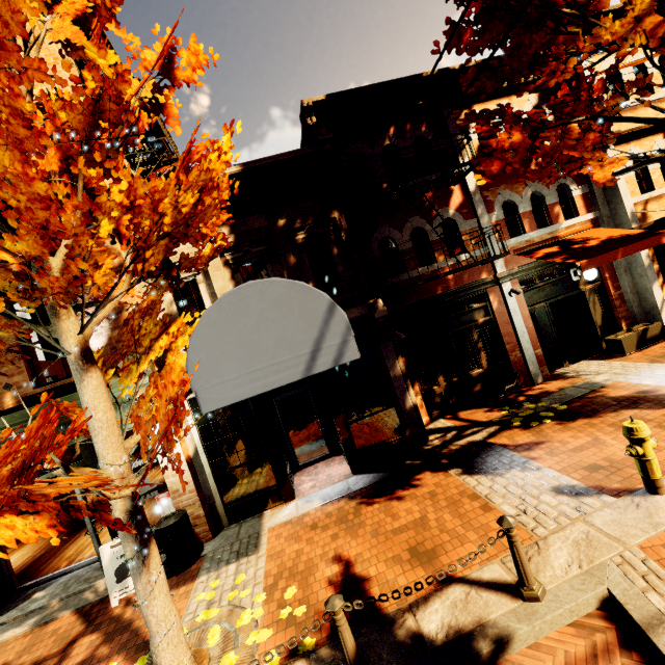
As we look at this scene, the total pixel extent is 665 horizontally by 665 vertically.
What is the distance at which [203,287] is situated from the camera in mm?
7668

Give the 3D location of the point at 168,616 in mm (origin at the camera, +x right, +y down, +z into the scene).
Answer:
(-1928, 3349, 3918)

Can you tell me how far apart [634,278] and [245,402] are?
12.1 metres

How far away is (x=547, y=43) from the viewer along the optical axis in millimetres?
6406

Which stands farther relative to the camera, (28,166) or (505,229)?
(505,229)

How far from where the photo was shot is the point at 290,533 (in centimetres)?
634

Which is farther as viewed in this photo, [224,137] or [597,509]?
[597,509]

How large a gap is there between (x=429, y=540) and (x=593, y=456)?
10.4ft

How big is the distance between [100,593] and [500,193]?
13694mm

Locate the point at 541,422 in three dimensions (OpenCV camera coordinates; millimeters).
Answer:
(4617, 1982, 7332)

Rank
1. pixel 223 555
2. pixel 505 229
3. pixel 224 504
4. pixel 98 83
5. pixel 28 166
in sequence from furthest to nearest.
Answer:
pixel 505 229 > pixel 224 504 > pixel 223 555 > pixel 98 83 > pixel 28 166

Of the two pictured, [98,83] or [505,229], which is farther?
[505,229]

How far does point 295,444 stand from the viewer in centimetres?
923

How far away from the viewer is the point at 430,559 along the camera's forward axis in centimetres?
457

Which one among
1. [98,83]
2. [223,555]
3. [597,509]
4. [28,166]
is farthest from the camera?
[223,555]

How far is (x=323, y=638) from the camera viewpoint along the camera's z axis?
155 inches

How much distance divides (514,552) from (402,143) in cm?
982

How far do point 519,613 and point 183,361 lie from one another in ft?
15.2

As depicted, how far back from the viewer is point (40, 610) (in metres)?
6.58

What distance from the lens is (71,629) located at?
5.72m

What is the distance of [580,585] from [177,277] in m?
5.85

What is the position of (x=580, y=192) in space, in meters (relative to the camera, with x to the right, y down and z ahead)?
(7.72, -4.35, 10.35)

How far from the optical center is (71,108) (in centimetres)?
331
